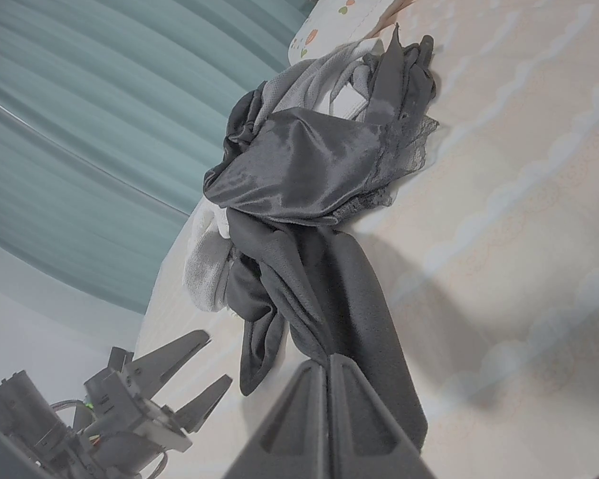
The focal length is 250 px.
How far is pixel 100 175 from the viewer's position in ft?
4.946

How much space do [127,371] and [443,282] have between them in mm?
241

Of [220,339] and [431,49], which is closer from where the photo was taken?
[431,49]

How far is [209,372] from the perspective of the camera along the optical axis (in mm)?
362

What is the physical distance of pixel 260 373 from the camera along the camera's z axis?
0.236 metres

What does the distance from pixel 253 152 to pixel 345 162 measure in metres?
0.106

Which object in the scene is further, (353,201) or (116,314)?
(116,314)

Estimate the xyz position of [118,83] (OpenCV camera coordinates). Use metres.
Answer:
(-1.122, -0.928, 1.144)

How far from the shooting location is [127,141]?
139.7cm

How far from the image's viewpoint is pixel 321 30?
0.462 metres

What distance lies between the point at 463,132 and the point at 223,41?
59.48 inches

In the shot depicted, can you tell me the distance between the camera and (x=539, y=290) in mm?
92

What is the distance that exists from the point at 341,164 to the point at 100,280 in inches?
115.25

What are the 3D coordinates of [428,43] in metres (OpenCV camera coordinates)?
(0.158, -0.248, 0.231)

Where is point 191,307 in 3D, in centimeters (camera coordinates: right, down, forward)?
(-27.0, 17.0, 58.1)

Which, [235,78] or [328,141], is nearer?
[328,141]

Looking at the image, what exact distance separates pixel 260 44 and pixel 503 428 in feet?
5.457

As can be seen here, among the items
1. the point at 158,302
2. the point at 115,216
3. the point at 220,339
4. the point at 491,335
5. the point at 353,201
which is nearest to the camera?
the point at 491,335

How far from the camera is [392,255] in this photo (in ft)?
0.614

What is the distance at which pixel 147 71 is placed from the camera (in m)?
1.147

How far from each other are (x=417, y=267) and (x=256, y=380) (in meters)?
0.195

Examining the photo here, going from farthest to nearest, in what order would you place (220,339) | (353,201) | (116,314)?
1. (116,314)
2. (220,339)
3. (353,201)

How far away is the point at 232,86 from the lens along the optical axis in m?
1.304
